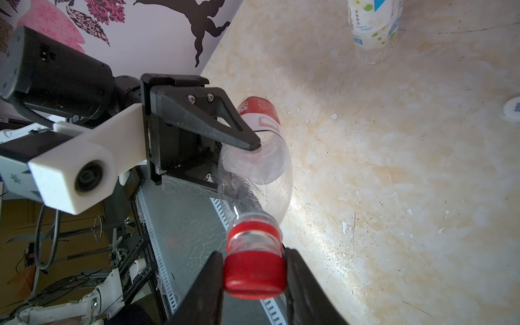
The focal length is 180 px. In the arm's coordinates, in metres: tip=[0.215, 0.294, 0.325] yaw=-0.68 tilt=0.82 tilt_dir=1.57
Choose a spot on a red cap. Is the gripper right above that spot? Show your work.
Red cap: at (254, 278)
Going straight down, the gripper lands at: (254, 260)
Gap right in the image ~ 0.010 m
Gap up in the image ~ 0.000 m
Image right, in the arm's axes = (cos(yaw), sin(yaw)) = (cos(-0.68), sin(-0.68)) = (0.778, -0.629)
Image up, in the arm's axes = (-sin(yaw), cos(yaw)) = (0.629, 0.778)
Move = gap right * image right + gap up * image up = 0.010 * (0.778, -0.629) + 0.000 * (0.629, 0.778) = (0.008, -0.006) m
New position = tip + move = (0.215, 0.294) + (0.008, -0.006) = (0.223, 0.288) m
Length of the move = sqrt(0.008**2 + (-0.006)**2) = 0.010 m
Lined up (within 0.02 m)? 0.010 < 0.02, so yes
